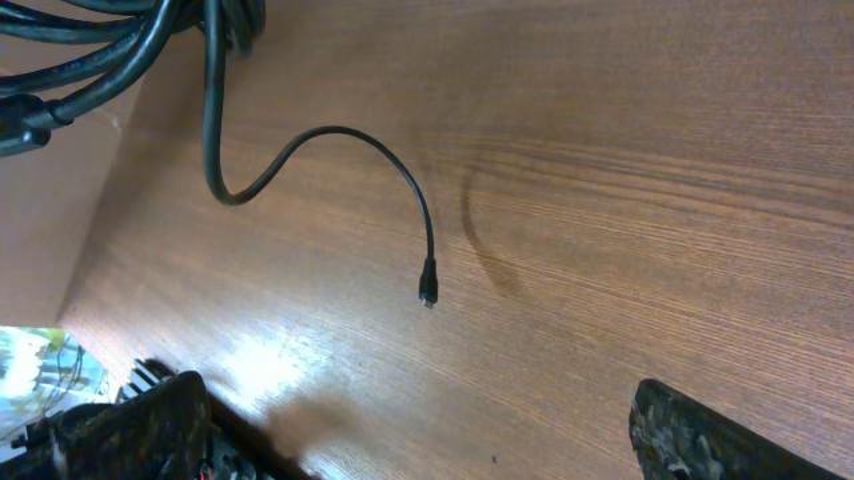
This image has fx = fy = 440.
What left-right shift would put the TCP in line with the black plug at pixel (429, 286) in centimetres? Use signs: + is right.
Answer: 0.3
Would a 45 centimeters advance of the TCP along its approach vector fall short of the black plug at pixel (429, 286)?
Answer: No
